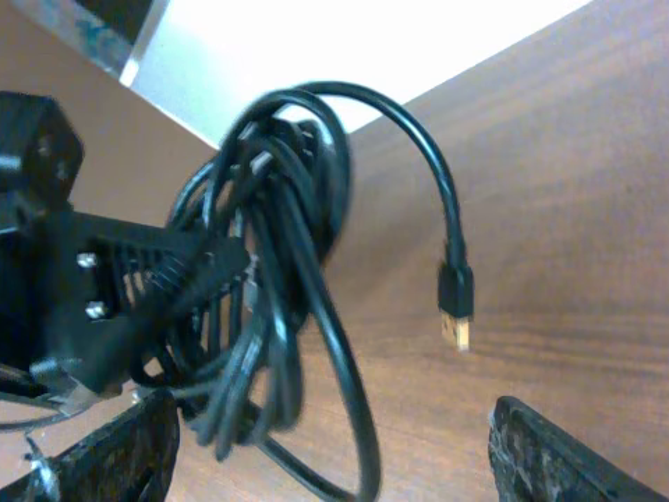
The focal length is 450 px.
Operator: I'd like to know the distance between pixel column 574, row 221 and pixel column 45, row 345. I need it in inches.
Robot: 13.9
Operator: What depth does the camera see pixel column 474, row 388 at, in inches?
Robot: 13.4
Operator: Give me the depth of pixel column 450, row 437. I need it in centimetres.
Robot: 33.4
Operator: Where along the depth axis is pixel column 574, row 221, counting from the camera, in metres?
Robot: 0.352
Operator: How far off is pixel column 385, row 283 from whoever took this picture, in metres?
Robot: 0.502
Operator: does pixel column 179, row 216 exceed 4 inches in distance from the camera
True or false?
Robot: true
